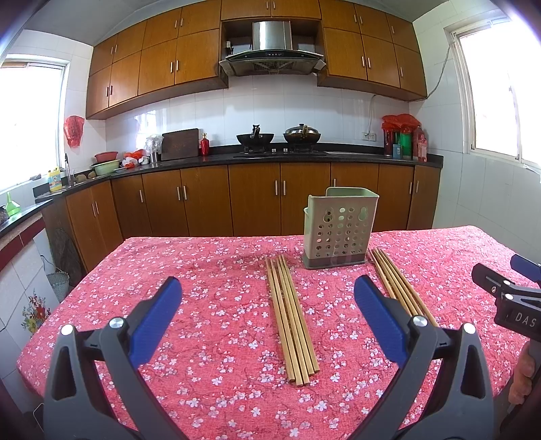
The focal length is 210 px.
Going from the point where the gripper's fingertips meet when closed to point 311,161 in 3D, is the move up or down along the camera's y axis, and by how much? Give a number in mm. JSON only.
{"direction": "up", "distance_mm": 468}

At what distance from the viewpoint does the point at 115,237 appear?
157.0cm

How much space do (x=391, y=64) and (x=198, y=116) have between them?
201.7 centimetres

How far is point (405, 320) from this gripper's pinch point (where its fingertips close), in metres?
0.086

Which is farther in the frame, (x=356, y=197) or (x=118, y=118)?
(x=118, y=118)

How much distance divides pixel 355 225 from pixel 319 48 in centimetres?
198.5

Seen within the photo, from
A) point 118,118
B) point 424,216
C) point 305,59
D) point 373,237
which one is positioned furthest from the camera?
point 118,118

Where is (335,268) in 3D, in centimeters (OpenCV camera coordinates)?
(13.0, 9.2, 38.5)

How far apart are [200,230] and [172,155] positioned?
2.915 ft

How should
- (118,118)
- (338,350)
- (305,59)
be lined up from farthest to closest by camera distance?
(118,118), (305,59), (338,350)

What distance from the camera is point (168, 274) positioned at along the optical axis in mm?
364

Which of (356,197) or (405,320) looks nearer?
(405,320)

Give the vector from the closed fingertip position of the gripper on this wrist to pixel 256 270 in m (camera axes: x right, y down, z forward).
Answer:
(-0.024, 0.060, 0.256)

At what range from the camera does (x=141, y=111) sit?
5.877 feet

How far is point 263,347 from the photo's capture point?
0.733 ft

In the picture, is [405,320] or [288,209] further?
[288,209]

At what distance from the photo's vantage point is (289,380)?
0.573 feet

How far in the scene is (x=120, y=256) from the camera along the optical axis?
410 millimetres

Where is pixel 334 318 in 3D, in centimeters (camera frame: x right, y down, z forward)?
(9.2, 13.8, 26.1)

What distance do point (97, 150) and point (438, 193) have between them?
12.355 feet

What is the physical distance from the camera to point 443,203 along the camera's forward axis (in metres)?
1.453

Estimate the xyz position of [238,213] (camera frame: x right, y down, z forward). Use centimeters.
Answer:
(-24.1, -6.1, 159.5)

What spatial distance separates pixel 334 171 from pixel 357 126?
0.839m

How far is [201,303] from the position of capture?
0.294 metres

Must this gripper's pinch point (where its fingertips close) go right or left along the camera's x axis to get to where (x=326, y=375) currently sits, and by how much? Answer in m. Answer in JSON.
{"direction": "right", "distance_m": 0.063}

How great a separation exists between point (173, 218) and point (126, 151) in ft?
4.099

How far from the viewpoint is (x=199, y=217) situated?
1.602 meters
